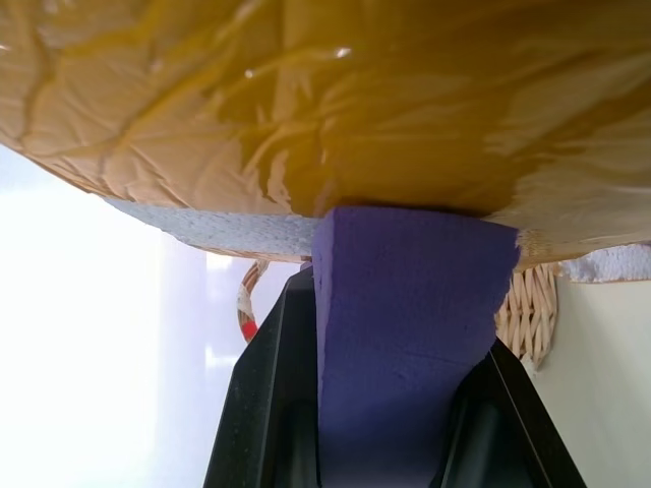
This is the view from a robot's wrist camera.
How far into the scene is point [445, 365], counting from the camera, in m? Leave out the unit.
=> 0.061
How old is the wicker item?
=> I can't tell its age from the photo.
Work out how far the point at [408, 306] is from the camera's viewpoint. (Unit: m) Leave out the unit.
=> 0.057
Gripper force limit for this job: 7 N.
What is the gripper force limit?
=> 7 N
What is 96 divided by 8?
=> 12
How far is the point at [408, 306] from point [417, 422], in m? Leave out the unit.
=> 0.021
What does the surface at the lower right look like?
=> It is a plain, smooth, pale cream surface.
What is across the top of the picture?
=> It is a large object covered in shiny, wrinkled brown tape or plastic.
